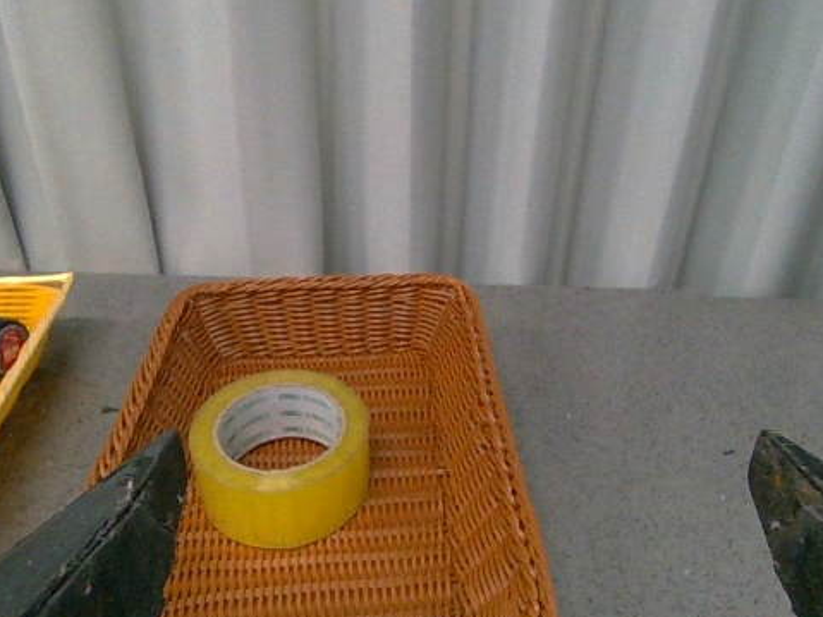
Query: Based on the wrist camera, what up or down move of the end effector aligns it with the basket at (425,598)?
Result: 27.5 centimetres down
